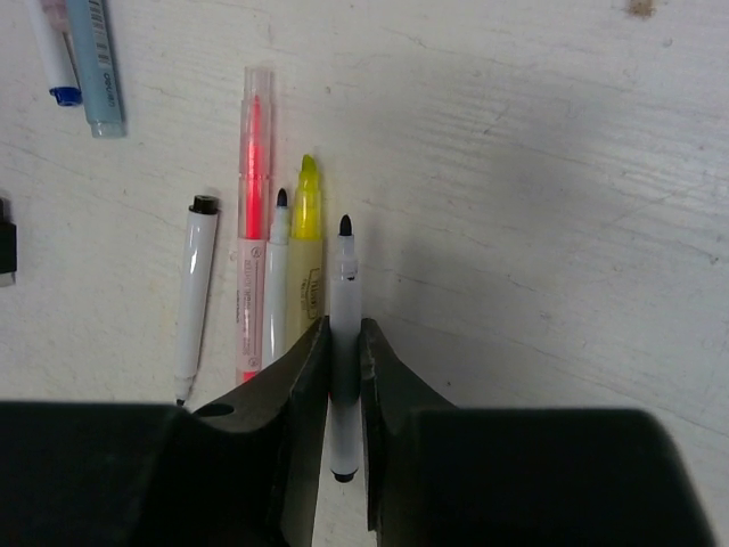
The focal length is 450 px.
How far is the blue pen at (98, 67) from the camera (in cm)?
15.9
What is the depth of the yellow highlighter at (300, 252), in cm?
15.0
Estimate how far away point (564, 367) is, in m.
0.131
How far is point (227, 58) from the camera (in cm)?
14.7
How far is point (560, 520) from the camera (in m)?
0.030
